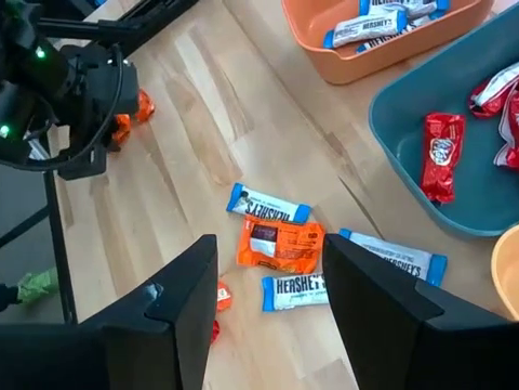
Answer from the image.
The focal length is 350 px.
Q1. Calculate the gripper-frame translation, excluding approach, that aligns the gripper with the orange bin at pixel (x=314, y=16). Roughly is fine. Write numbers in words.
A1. Right seven centimetres, up eleven centimetres

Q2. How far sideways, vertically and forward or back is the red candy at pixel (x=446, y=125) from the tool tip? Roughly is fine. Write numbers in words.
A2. Right seventeen centimetres, up zero centimetres, forward twenty-three centimetres

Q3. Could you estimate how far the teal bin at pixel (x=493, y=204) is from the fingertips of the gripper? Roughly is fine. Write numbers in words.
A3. Twenty-seven centimetres

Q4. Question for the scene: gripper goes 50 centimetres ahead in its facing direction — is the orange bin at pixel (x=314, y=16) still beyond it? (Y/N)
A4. N

